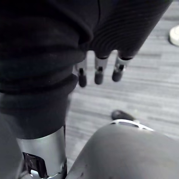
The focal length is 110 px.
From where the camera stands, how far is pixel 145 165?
11.6 cm

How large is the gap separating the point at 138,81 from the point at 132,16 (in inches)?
19.68

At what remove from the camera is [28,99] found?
52 millimetres

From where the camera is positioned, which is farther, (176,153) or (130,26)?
(176,153)

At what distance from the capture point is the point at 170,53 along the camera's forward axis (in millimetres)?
494

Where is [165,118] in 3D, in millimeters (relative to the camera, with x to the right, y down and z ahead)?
(319, 122, 460)

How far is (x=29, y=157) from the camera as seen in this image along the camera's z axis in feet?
0.213

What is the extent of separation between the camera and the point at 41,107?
0.186ft

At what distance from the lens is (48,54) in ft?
0.165

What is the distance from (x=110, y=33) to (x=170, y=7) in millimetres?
690

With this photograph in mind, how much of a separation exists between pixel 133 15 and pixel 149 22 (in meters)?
0.014

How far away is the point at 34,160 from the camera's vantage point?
0.066 metres

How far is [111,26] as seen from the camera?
0.066m

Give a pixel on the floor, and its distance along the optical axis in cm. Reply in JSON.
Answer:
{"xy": [163, 92], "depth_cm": 47.7}

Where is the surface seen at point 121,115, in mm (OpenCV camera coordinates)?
(146, 121, 507)

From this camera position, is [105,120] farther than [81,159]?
Yes

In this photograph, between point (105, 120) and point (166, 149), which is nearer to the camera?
point (166, 149)

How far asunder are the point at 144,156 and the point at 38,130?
0.428ft
